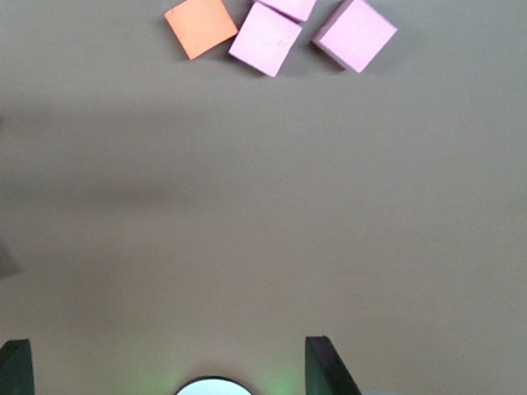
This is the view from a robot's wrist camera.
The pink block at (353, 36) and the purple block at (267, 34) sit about 9.6 cm from each other.
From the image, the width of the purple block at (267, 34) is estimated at 5.9 cm.
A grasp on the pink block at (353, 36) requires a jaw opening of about 6.6 cm.
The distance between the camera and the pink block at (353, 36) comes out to 51.6 cm.
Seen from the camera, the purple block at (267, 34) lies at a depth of 52.0 cm.
